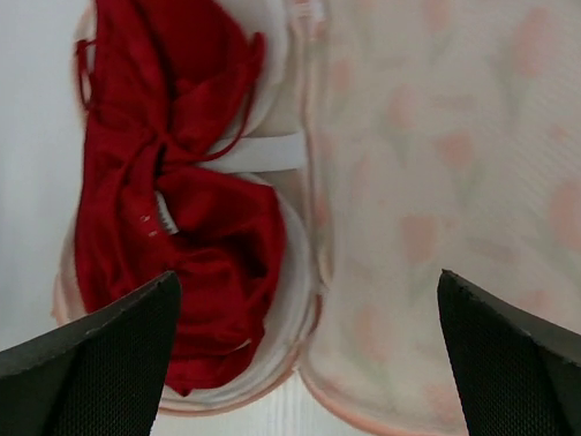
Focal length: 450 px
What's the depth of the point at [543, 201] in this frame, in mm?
Close to 245 mm.
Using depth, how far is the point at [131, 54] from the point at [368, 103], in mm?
About 154 mm, straight-line.
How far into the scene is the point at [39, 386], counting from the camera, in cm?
It's 7.5 cm away.
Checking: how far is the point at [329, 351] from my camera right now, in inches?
About 9.4 in.
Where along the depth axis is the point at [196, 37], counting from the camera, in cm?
Its depth is about 28.6 cm.
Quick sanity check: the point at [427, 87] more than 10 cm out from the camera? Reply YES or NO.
YES
